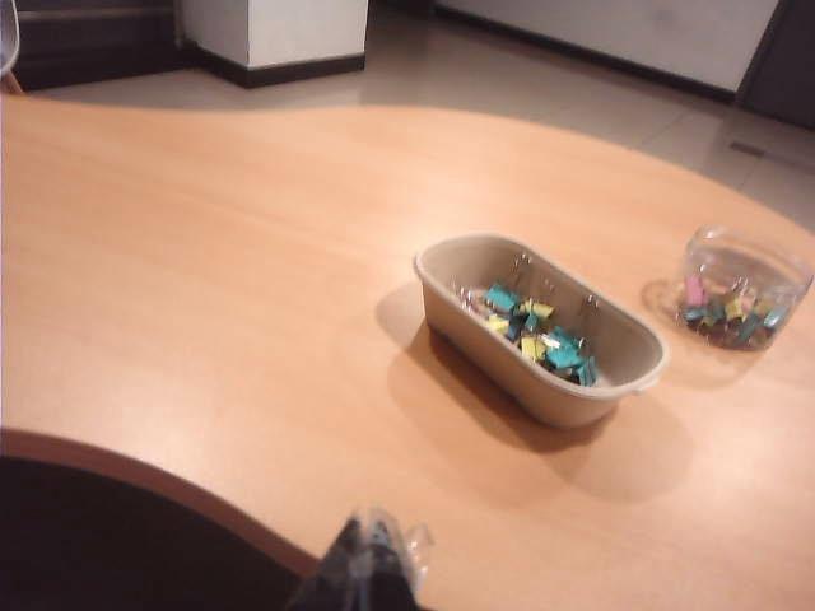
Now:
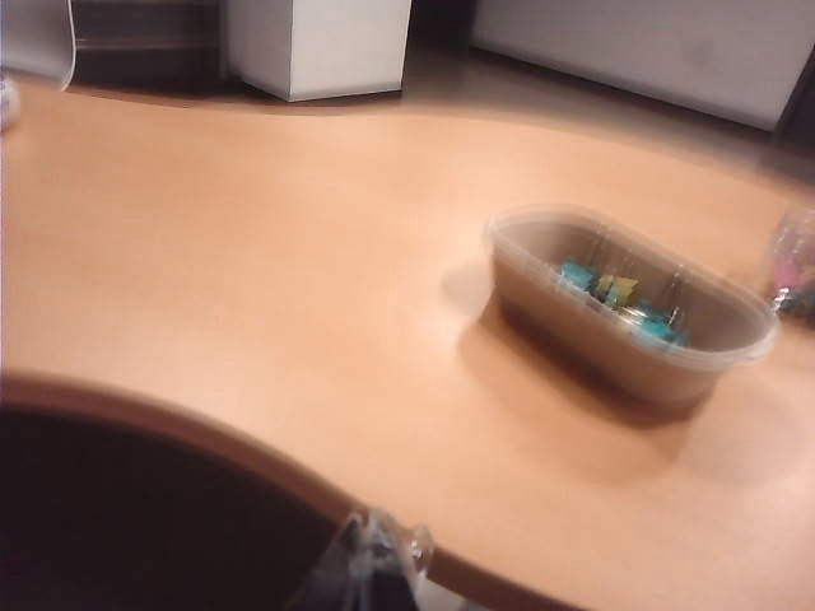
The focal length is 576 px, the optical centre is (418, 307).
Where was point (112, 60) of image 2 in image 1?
[61, 29]
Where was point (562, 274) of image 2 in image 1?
[487, 300]
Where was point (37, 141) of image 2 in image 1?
out of view
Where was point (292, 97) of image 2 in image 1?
[251, 67]
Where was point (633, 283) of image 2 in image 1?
[549, 309]
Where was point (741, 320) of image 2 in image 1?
[640, 348]
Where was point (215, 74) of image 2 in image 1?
[171, 42]
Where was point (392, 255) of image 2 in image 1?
[332, 280]
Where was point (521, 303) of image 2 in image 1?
[446, 333]
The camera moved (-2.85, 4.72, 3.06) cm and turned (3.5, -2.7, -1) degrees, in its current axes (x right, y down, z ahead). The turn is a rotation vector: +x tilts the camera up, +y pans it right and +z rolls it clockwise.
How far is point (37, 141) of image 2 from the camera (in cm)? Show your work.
Match in image 1: out of view, so can't triangulate
Depth ≈ 53.2 cm
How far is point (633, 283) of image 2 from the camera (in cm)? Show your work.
Match in image 1: (549, 309)
Lens distortion: small
Without the rotation = (549, 309) rotated by (-3.5, 2.7, 1) degrees = (578, 347)
Shift in y = 347 - 283 = 64 px
Pixels from centre = 347 - 307 = 40 px
Depth = (focal length * move down - pixels from centre * move ahead) / shift = (576 * 4.72 - 40 * 3.06) / 64 = (2718.72 - 122.4) / 64 = 2596.32 / 64 = 40.6 cm
